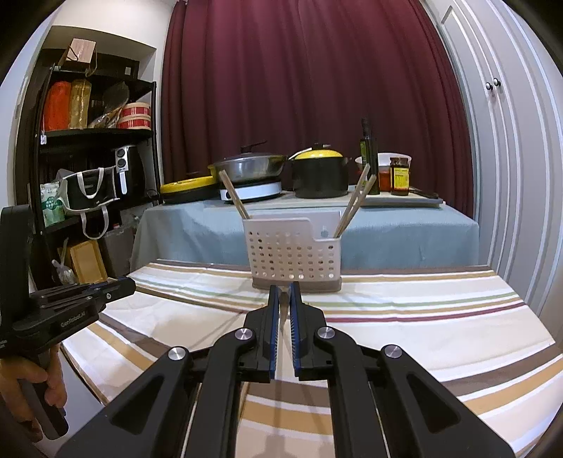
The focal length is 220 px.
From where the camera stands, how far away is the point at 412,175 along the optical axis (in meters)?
0.90

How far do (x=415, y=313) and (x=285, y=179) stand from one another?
0.77m

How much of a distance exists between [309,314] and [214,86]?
1.38m

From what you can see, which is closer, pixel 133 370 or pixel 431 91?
pixel 133 370

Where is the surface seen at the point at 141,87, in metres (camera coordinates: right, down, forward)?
(-0.876, -0.920, 0.858)

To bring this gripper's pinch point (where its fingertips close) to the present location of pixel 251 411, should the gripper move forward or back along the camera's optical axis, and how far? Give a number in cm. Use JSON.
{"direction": "forward", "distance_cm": 4.3}

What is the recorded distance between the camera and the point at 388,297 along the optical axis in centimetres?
35.0

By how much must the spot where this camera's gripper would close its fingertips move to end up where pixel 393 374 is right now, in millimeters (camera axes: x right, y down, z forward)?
(33, 7, -77)

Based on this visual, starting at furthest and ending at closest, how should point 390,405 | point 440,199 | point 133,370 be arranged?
point 440,199 > point 133,370 > point 390,405

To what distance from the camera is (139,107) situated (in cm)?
83.9

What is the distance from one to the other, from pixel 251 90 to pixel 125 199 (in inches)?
35.71

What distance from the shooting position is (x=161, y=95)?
1.03 meters

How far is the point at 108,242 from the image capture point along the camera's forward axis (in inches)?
28.94

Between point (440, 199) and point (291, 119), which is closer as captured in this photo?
point (440, 199)

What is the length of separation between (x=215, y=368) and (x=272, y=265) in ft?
1.18

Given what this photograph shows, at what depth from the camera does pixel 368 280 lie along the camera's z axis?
0.42 meters

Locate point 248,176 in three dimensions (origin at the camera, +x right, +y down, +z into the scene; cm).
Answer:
(-12.7, -21.9, 74.4)

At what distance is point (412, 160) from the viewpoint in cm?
88.2

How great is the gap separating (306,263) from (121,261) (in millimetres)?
918

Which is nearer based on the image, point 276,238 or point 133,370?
point 133,370

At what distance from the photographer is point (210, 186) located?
869mm

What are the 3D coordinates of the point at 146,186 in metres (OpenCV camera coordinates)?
(-0.826, -0.305, 1.080)

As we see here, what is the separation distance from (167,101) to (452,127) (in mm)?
1612

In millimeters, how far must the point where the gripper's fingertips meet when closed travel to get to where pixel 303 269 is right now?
273

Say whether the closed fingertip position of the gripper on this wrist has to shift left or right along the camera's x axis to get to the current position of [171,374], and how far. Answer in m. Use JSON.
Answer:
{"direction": "left", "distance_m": 0.038}

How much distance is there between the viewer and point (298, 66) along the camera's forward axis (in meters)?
0.91

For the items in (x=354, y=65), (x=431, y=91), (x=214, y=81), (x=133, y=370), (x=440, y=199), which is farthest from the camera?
(x=214, y=81)
